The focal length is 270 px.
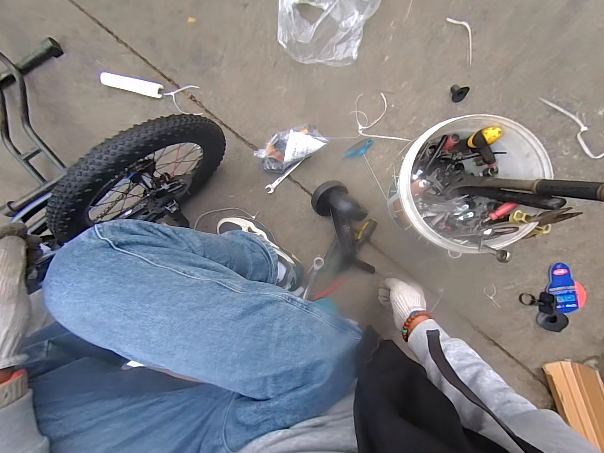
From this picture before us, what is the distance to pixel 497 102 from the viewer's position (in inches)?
29.94

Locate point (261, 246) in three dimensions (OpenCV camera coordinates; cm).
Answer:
(-9.7, 4.8, 64.0)

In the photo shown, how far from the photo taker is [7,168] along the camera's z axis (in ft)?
3.022

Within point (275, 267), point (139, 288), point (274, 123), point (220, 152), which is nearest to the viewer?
point (139, 288)

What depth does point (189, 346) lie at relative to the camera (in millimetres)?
321

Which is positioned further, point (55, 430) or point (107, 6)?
point (107, 6)

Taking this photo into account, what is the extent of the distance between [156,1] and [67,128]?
49.6 cm

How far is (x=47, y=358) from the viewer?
397 millimetres

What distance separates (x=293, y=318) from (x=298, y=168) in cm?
52.6

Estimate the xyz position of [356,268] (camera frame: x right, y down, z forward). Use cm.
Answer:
(15.1, 11.8, 74.8)

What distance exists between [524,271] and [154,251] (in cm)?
89.1

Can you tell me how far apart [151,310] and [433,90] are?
86.8 centimetres

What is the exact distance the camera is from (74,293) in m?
0.300

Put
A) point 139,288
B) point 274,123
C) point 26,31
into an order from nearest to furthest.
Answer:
point 139,288 < point 274,123 < point 26,31

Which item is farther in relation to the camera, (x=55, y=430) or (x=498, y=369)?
(x=498, y=369)

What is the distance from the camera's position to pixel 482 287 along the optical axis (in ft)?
2.427

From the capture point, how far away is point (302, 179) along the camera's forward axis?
2.642ft

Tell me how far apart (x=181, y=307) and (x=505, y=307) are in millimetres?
820

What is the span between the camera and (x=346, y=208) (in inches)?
25.91

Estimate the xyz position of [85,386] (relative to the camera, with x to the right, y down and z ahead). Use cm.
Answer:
(-30.6, 22.7, 38.0)

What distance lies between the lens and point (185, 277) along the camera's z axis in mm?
346

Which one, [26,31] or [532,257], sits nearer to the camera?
[532,257]

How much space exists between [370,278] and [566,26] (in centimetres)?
89.7
